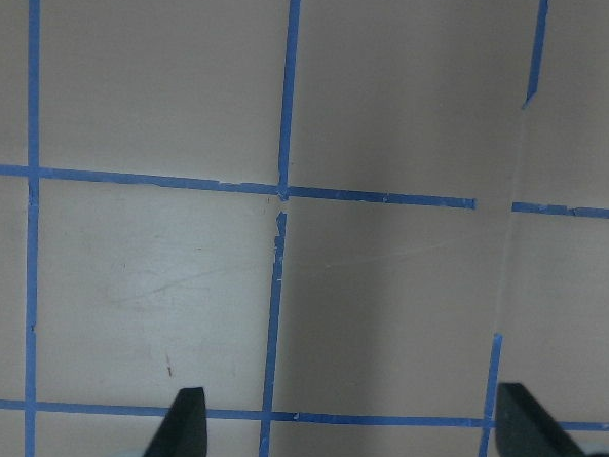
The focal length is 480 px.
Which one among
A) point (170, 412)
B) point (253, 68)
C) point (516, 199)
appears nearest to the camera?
point (170, 412)

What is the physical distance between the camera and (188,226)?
0.47 m

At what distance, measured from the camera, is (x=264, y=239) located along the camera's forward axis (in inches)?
18.83

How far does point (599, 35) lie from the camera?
1.536ft

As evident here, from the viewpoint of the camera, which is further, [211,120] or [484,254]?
[484,254]

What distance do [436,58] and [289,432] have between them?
413mm

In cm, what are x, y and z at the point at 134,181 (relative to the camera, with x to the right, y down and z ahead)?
(-16.5, -4.6, 46.5)

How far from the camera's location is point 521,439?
127 millimetres

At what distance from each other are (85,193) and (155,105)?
0.359ft

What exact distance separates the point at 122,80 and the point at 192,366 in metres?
0.29

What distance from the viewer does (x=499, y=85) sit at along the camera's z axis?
470mm

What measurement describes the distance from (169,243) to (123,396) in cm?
16.7

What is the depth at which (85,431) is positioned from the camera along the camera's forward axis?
1.626ft

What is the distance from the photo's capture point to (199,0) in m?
0.45

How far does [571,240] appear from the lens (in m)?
0.49

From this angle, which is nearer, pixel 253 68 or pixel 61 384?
pixel 253 68

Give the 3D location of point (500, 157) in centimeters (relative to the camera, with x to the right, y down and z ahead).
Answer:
(19.9, -7.2, 48.0)

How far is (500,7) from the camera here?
460 mm

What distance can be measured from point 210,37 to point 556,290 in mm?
436

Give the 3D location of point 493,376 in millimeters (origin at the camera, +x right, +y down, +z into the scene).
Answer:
(203, 159, 511)

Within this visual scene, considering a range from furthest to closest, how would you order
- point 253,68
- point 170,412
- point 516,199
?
point 516,199
point 253,68
point 170,412

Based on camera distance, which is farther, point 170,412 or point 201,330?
point 201,330

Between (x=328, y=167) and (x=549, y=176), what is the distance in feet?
0.75
